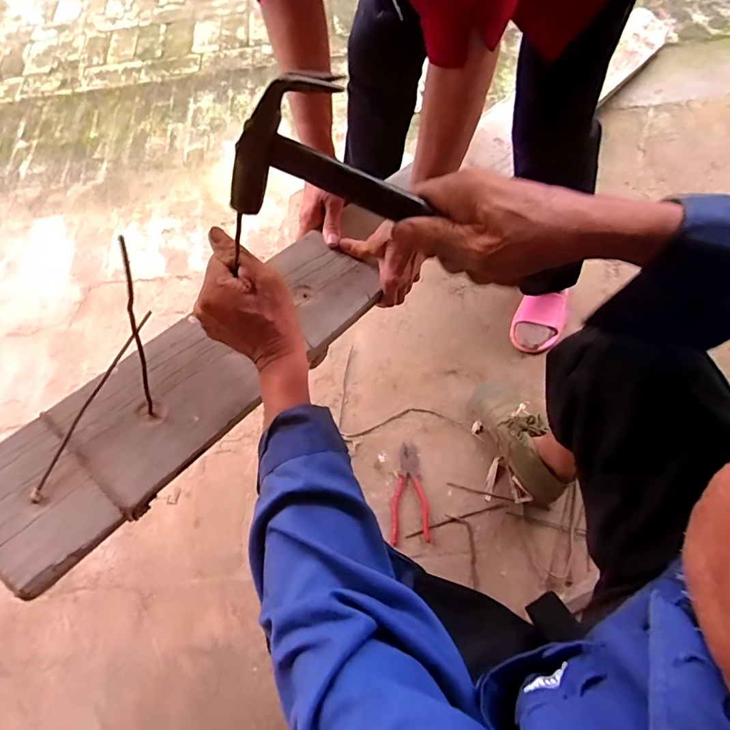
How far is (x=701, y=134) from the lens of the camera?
1.076m

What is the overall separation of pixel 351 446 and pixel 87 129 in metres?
1.229

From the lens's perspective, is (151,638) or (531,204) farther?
(151,638)

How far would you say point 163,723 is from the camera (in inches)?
29.99

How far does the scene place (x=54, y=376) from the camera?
3.381ft

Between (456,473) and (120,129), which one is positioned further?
(120,129)

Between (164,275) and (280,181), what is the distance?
0.380m

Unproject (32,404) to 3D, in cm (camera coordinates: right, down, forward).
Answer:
(-76.3, 9.0, 101.6)

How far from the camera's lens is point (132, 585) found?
84.0 centimetres

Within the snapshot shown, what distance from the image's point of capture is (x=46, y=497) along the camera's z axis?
1.228 ft

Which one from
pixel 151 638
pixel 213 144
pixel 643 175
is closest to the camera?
pixel 151 638

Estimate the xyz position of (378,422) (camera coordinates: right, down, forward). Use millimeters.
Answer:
(29, 121, 926)

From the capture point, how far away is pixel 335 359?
98.2cm

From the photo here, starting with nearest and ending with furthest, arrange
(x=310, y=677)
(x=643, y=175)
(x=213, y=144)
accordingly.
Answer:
1. (x=310, y=677)
2. (x=643, y=175)
3. (x=213, y=144)

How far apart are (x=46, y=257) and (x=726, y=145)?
169.8cm

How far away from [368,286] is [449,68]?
255mm

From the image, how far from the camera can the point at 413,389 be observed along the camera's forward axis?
36.98 inches

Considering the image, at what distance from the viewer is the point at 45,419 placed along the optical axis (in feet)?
1.309

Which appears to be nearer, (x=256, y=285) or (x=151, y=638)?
(x=256, y=285)

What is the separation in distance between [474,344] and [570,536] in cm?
40.6

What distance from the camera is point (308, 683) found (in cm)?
27.0

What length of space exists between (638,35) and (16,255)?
1812 mm

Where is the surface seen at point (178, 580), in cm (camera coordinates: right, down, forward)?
(-35.3, 40.9, 83.8)
